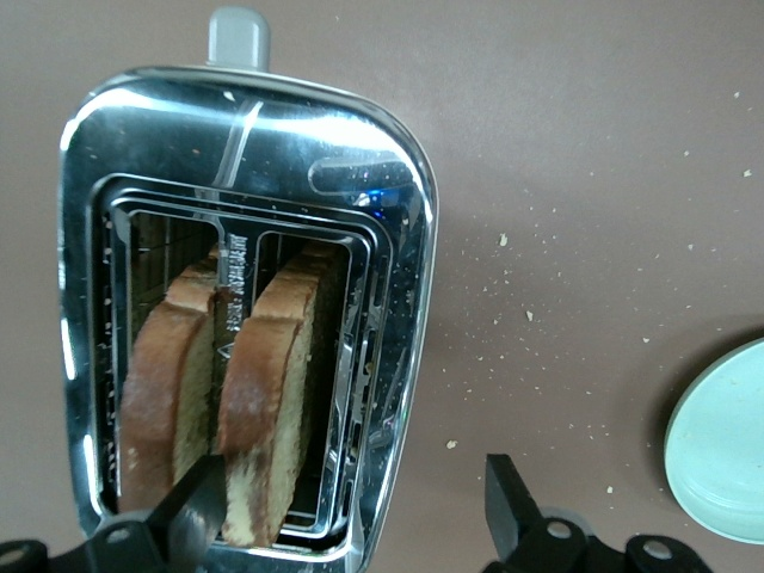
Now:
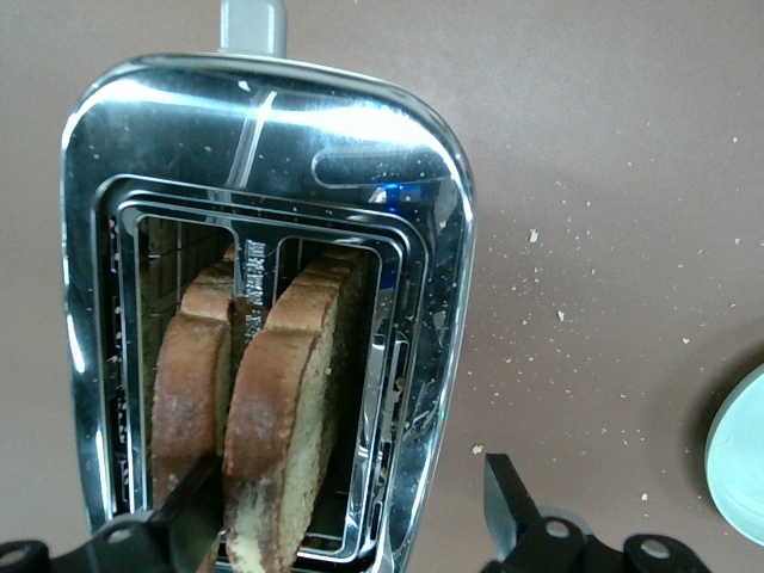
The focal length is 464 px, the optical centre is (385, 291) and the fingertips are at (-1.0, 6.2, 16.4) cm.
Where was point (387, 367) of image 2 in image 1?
[357, 352]
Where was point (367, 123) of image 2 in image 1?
[338, 131]
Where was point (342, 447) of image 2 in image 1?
[317, 435]
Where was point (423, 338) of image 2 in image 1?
[389, 325]
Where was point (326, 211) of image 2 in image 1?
[302, 209]
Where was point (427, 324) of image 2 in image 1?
[393, 311]
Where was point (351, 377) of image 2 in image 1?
[327, 369]
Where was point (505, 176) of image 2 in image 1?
[476, 183]
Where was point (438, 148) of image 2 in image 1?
[402, 155]
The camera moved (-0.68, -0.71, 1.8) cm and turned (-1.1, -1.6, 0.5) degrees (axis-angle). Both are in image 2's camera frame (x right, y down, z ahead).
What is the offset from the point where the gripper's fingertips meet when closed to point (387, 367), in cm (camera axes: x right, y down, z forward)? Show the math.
Match in image 1: (357, 352)
Lens distortion: small
Corrected for the turn = (357, 352) rotated by (1.1, 1.6, -0.5) degrees = (371, 343)
Shift in y = 343 - 367 = -24 px
Pixels from centre = 343 - 291 = 52 px
Depth = (focal length × move down - pixels from centre × move ahead) / shift = (464 × (-0.71) - 52 × 1.8) / (-24) = (-329.44 - 93.6) / (-24) = -423.04 / (-24) = 17.6 cm
Right of the camera = (x - centre x) × depth / focal length = (387 - 385) × 17.6 / 464 = 0.1 cm
Down from the camera = (y - centre y) × depth / focal length = (367 - 291) × 17.6 / 464 = 2.9 cm
From the fingertips = (right, down, depth) - fingertips = (0.1, 2.9, 17.6) - (-1.0, 6.2, 16.4) = (1.1, -3.3, 1.2) cm
Between the fingers? no
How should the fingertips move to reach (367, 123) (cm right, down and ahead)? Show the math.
Match in image 1: (338, 131)
Lens distortion: small
Corrected for the turn = (338, 131) rotated by (1.1, 1.6, -0.5) degrees = (349, 122)
Shift in x = 349 - 367 = -18 px
Pixels from centre = 349 - 385 = -36 px
Depth = (focal length × move right - pixels from centre × move ahead) / shift = (464 × (-0.68) - (-36) × 1.8) / (-18) = (-315.52 - (-64.8)) / (-18) = -250.72 / (-18) = 13.9 cm
Right of the camera = (x - centre x) × depth / focal length = (367 - 385) × 13.9 / 464 = -0.5 cm
Down from the camera = (y - centre y) × depth / focal length = (123 - 291) × 13.9 / 464 = -5.0 cm
From the fingertips = (right, down, depth) - fingertips = (-0.5, -5.0, 13.9) - (-1.0, 6.2, 16.4) = (0.5, -11.2, -2.5) cm
Between the fingers? no
